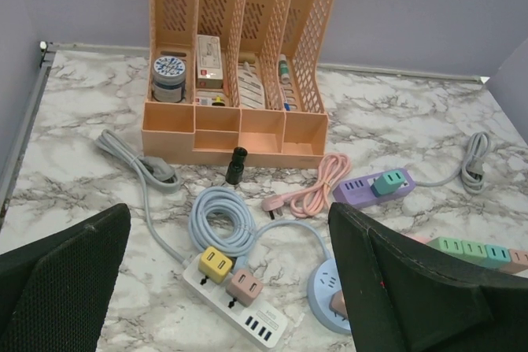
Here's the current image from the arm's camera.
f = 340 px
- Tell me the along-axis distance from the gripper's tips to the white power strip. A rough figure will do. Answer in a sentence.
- The remaining forward travel before the fingers are even with the white power strip is 5 cm.
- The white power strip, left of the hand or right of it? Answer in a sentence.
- To line up with the white power strip, the gripper must shift right.
